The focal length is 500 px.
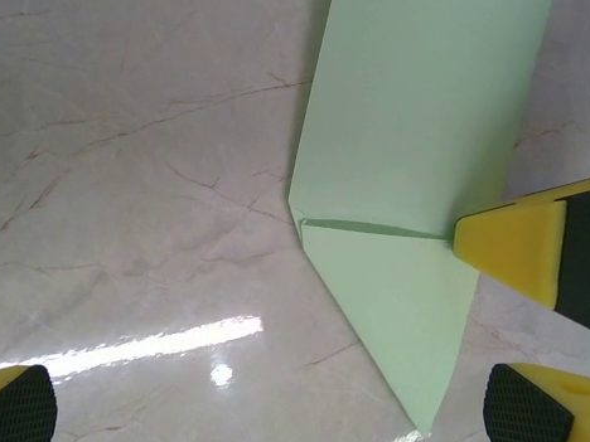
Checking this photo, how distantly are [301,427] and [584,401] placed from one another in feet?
0.420

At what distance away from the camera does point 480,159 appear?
0.214m

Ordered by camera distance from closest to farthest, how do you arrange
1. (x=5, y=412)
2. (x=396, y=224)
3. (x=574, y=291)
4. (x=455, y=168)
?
(x=5, y=412) < (x=574, y=291) < (x=396, y=224) < (x=455, y=168)

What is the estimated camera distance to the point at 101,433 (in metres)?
0.141

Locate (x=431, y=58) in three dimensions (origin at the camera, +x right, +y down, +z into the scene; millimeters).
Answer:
(51, -61, 186)

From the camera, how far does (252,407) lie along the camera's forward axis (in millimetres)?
171

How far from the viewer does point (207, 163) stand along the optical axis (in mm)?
143

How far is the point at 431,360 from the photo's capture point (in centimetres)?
21.5

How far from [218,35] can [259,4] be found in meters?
0.016

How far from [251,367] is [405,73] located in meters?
0.117

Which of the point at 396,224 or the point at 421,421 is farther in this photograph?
the point at 421,421

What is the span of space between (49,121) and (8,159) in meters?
0.013

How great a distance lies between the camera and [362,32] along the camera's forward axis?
0.544 ft

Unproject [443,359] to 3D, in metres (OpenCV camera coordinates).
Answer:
(0.064, 0.060, 0.219)

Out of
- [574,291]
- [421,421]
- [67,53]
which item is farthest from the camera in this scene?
[421,421]

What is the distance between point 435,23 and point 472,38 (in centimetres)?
2.2

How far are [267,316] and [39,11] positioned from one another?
0.111m

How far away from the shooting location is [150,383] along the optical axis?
0.483 feet

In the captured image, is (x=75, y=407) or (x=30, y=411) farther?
(x=75, y=407)

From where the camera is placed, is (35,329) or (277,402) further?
(277,402)

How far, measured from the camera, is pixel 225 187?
0.148 metres

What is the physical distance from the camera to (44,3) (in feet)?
0.364

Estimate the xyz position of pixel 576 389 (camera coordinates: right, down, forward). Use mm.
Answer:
(44, 26, 80)
